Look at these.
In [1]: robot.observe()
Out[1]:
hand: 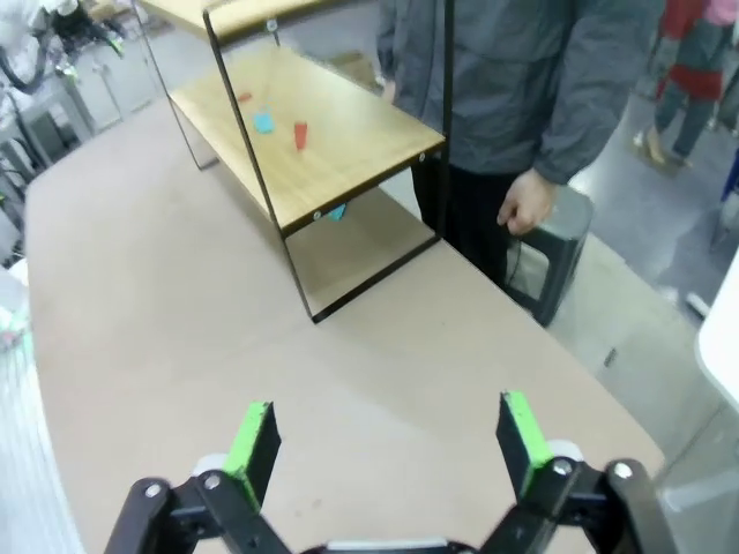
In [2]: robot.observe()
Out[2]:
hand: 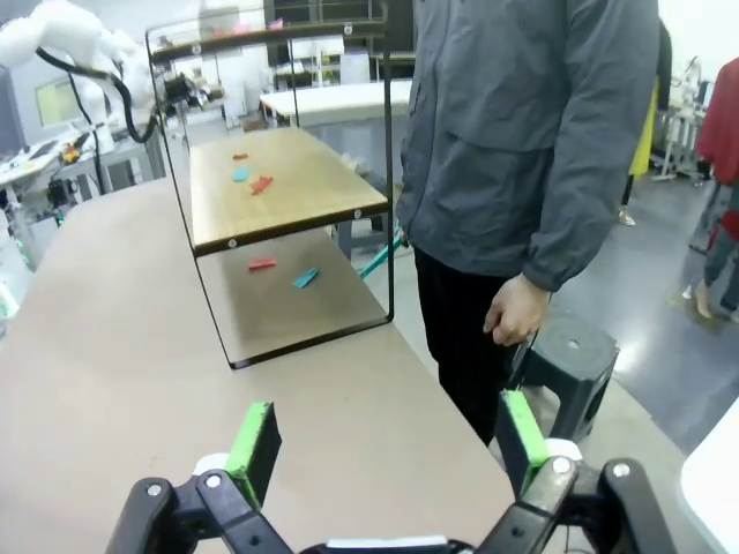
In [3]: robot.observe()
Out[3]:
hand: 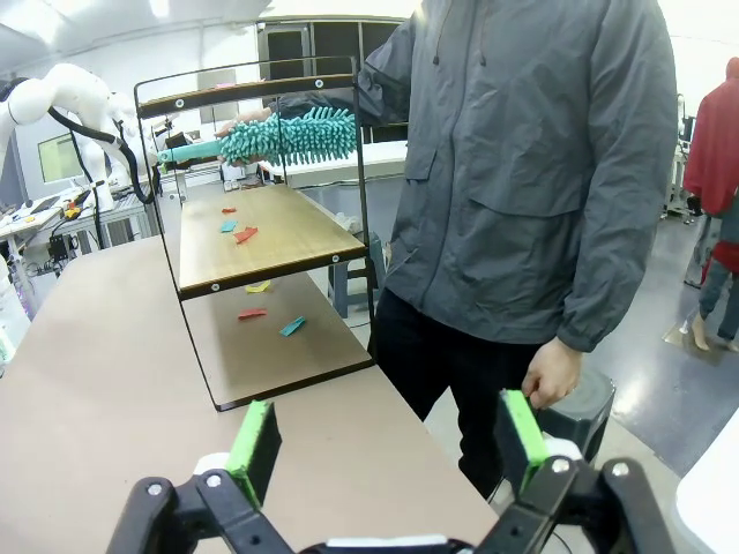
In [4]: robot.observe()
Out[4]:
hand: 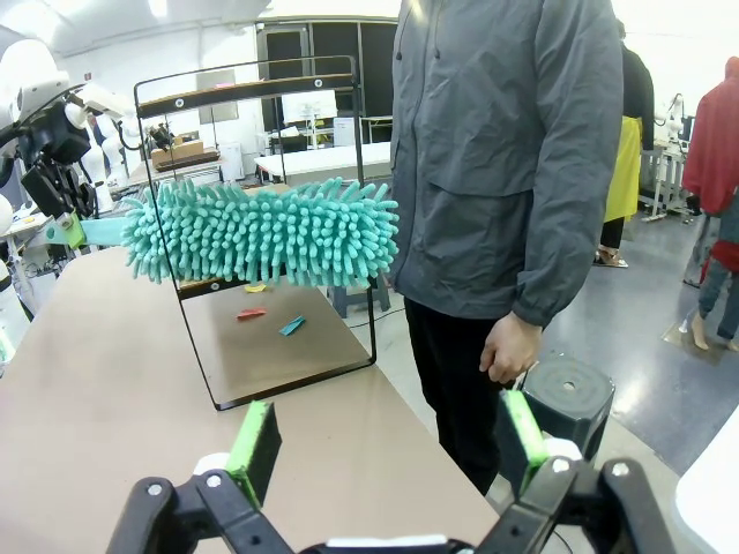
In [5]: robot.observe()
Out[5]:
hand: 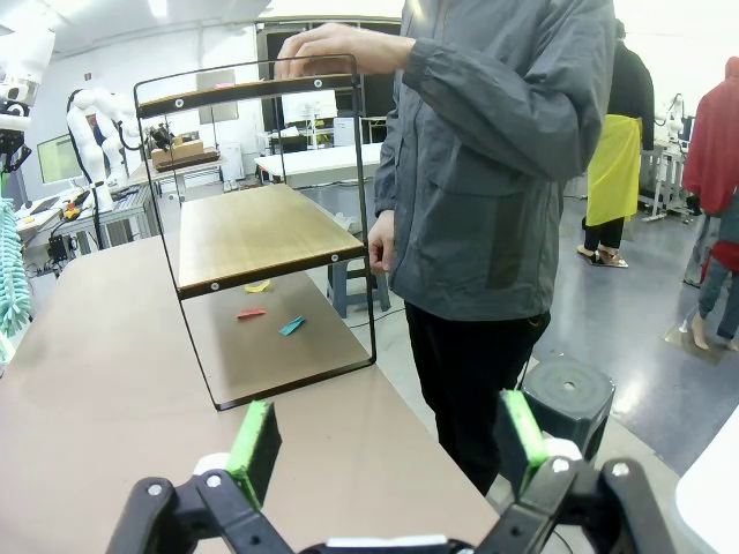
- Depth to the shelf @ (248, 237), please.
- The depth is 50 centimetres.
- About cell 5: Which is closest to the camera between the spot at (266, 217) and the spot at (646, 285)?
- I'd say the spot at (266, 217).
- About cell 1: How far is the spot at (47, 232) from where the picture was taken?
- Around 65 centimetres.
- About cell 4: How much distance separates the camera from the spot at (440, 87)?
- Roughly 55 centimetres.
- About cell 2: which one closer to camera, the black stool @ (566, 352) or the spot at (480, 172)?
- the spot at (480, 172)
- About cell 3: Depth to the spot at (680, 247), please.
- 287 centimetres or so.
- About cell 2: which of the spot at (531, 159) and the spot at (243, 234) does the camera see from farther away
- Looks like the spot at (531, 159).
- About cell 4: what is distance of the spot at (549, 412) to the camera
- The spot at (549, 412) sits about 101 centimetres away.
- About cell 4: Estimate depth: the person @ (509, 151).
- Close to 53 centimetres.
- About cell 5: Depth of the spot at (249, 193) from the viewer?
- The spot at (249, 193) sits about 72 centimetres away.
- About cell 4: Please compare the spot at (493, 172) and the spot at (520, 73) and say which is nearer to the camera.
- It's the spot at (520, 73).
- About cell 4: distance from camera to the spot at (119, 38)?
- Around 423 centimetres.
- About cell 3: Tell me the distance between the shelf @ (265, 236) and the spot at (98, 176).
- 214 centimetres
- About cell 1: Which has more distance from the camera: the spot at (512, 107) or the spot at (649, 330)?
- The spot at (649, 330) is further.
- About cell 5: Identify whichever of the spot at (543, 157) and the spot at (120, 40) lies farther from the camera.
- The spot at (120, 40) is deeper.
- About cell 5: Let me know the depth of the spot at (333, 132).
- That's 567 centimetres.
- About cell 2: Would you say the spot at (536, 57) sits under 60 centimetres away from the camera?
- yes
